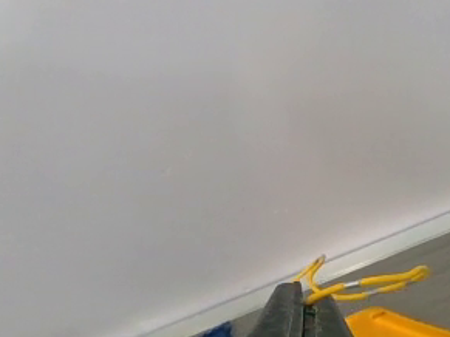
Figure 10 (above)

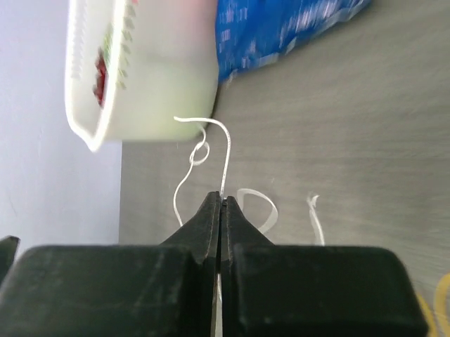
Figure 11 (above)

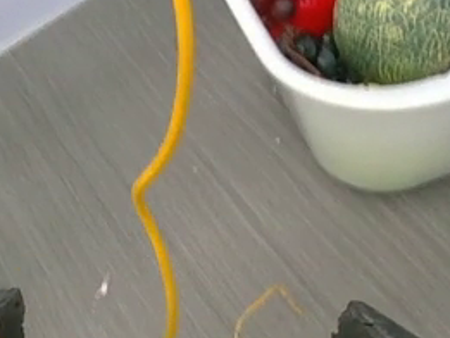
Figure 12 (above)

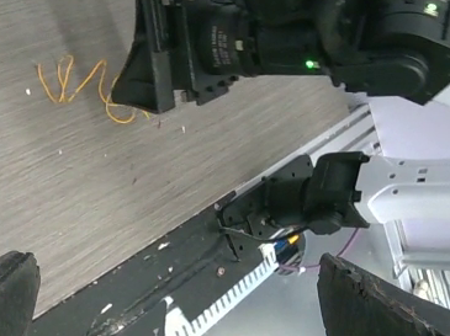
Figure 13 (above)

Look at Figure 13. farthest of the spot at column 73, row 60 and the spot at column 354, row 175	the spot at column 354, row 175
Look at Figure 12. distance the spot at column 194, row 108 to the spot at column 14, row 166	175mm
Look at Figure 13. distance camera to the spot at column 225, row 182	607mm
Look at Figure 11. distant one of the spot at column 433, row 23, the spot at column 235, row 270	the spot at column 433, row 23
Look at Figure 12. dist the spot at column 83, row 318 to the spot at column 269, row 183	182mm
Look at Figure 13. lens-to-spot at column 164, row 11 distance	385mm
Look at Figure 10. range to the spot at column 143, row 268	688mm
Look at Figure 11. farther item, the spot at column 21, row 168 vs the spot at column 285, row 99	the spot at column 21, row 168
